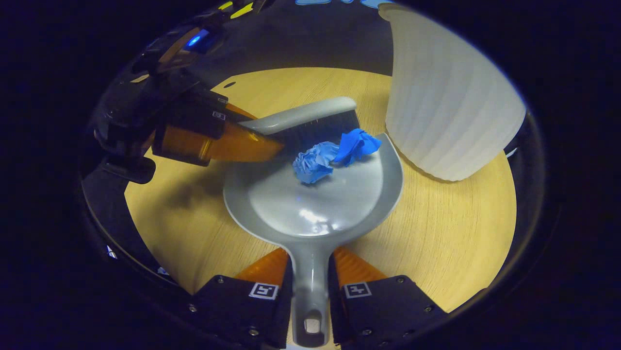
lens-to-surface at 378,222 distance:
5.1 inches
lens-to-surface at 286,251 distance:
4.7 inches
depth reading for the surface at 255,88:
15.4 inches
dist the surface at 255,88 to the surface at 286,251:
19.8 inches
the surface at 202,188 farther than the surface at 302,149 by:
1.3 inches
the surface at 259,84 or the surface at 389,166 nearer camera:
the surface at 389,166
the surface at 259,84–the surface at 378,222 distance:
21.1 inches
